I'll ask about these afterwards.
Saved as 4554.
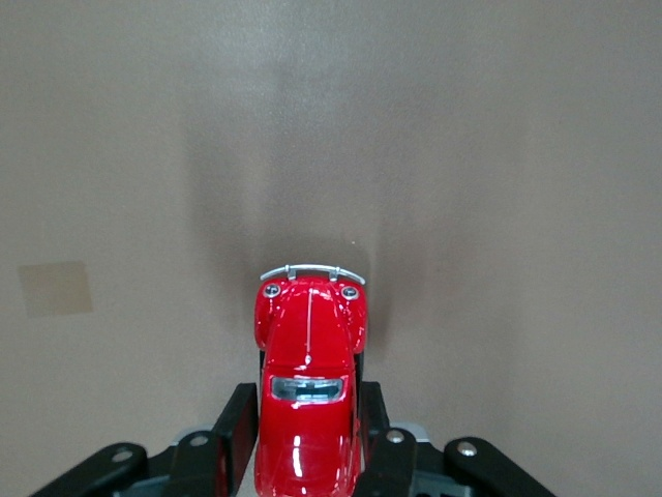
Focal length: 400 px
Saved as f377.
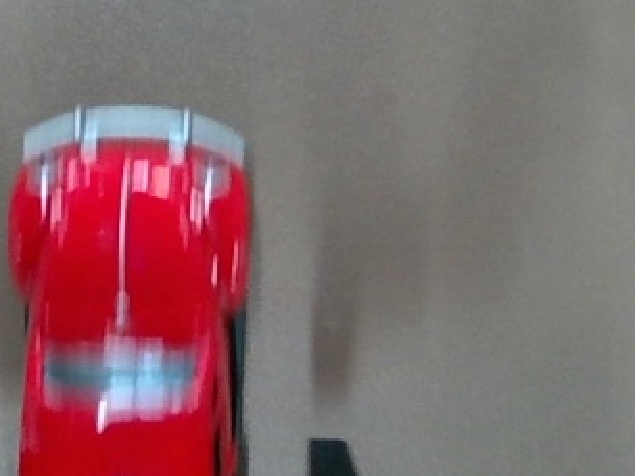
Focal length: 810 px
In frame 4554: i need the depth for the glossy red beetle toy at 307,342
14.8 cm.
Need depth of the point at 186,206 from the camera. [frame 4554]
Around 17.1 cm.
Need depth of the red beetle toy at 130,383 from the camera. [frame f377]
That's 13.3 cm.
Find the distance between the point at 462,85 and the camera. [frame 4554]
It's roughly 16.6 cm from the lens.
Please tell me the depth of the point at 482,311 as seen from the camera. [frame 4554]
About 17.9 cm from the camera.
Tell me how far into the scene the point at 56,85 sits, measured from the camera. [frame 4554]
It's about 16.4 cm away.
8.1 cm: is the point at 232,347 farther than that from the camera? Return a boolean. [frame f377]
true
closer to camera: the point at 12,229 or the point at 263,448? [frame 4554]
Pretty sure it's the point at 263,448.
